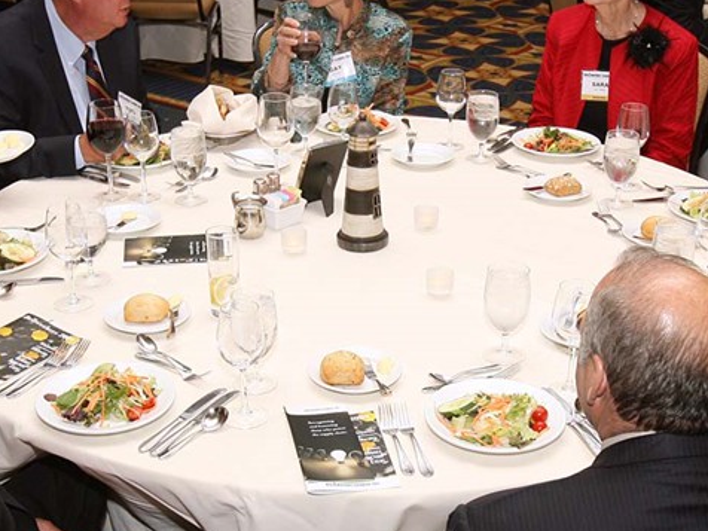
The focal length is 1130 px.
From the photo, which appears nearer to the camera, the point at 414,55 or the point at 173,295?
the point at 173,295

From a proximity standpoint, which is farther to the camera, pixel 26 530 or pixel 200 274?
pixel 200 274

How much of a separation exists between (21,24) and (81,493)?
1.59 m

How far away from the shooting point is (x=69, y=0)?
3454 millimetres

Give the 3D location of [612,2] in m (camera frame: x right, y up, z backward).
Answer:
(0.84, 0.85, -3.65)

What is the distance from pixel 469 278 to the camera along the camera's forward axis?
257 centimetres

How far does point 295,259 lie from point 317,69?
1.41 metres

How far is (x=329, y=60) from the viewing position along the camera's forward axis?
153 inches

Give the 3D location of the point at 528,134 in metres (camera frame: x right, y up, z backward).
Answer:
(0.53, 0.39, -3.40)

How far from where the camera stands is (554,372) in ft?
7.29

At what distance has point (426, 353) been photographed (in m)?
2.28

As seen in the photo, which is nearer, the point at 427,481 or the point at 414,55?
the point at 427,481

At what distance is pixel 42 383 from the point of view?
218 centimetres

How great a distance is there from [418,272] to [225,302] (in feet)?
1.63

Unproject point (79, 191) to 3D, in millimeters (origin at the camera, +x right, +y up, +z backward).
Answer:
(-726, 196, -3017)

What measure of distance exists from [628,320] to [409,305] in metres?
0.94

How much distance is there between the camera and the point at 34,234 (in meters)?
2.71

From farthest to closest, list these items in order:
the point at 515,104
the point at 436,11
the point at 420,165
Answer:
the point at 436,11 → the point at 515,104 → the point at 420,165

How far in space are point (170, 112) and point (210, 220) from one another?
335 cm

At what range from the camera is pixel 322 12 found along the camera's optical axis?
12.8ft

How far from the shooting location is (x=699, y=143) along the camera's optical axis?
13.8ft

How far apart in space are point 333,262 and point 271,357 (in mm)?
440

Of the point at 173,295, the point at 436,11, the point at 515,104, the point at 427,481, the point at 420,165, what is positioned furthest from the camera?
the point at 436,11
